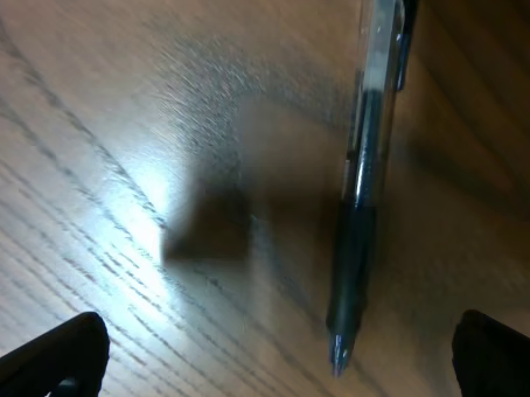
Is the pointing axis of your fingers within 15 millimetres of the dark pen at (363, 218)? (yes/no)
No
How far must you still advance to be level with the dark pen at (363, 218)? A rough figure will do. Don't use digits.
Twenty-eight millimetres
